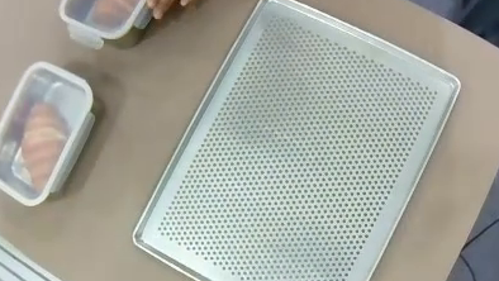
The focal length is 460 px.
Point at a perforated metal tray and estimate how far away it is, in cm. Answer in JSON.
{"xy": [295, 168], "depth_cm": 61.0}
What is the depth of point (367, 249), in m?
0.588
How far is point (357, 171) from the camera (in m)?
0.599
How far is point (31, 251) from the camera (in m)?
0.648
